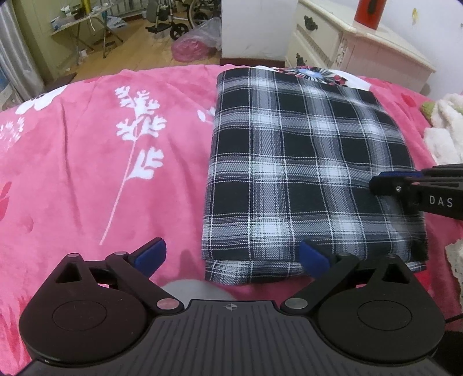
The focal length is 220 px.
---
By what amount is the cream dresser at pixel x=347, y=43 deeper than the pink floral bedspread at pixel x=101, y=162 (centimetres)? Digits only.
19.5
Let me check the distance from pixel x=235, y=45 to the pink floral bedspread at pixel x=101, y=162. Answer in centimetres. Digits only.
118.2
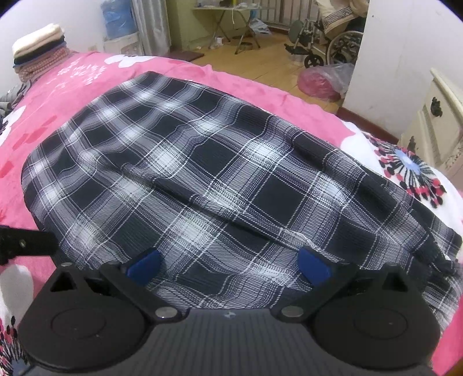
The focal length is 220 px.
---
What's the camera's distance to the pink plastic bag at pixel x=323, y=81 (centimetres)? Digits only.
106.0
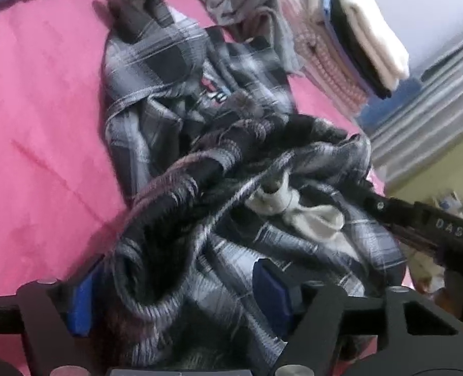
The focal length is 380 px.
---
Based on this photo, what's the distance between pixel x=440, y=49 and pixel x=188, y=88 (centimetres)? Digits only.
196.3
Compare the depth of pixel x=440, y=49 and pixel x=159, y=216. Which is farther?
pixel x=440, y=49
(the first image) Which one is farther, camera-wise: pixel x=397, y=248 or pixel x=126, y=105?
pixel x=126, y=105
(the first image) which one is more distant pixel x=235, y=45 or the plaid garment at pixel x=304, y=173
pixel x=235, y=45
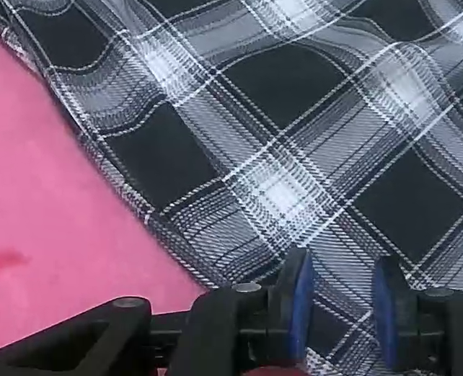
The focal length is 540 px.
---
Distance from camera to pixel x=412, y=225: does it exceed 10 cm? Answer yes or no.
Yes
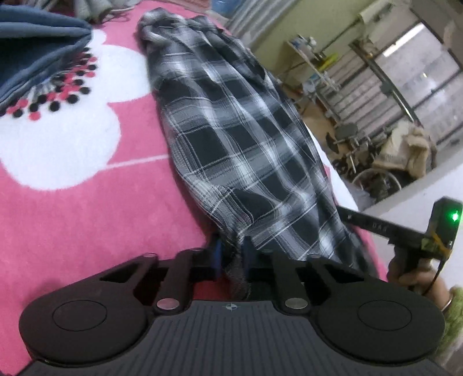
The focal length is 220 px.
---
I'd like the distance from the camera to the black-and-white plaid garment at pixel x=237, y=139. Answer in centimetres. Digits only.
20.2
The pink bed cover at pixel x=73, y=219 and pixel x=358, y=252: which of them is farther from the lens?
pixel x=358, y=252
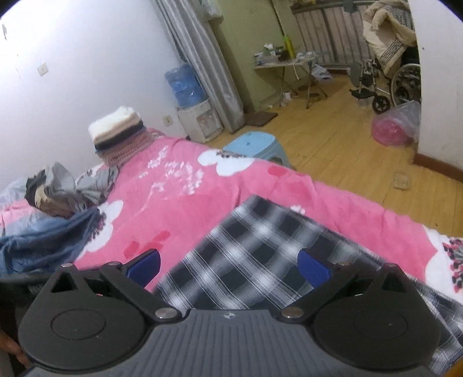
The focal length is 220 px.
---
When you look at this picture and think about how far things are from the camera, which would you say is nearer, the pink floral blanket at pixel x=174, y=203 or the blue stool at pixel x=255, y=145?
pink floral blanket
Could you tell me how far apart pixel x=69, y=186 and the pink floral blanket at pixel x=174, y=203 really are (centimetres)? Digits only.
49.8
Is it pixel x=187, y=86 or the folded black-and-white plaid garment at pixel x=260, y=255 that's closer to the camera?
folded black-and-white plaid garment at pixel x=260, y=255
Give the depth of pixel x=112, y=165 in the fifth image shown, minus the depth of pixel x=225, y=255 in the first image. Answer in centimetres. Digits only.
-3.0
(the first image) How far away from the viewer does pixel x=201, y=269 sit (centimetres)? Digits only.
17.3
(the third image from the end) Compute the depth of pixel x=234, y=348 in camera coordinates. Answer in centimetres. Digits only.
8.5
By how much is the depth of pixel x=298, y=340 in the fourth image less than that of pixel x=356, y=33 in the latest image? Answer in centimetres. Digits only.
160.0
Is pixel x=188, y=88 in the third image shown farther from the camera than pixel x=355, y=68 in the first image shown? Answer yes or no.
No
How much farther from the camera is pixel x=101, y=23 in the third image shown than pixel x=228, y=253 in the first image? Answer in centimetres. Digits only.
11.6
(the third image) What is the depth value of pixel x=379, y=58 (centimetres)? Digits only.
69.5
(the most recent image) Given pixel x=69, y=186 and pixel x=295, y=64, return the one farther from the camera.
pixel x=295, y=64
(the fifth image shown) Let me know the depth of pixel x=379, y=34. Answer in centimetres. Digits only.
147.2
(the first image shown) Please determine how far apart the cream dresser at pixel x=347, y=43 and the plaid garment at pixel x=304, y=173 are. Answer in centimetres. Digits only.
50.2
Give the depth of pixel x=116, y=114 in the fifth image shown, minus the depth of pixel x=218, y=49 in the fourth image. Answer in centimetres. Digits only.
-3.7
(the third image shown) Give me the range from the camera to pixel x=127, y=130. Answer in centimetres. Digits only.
21.4
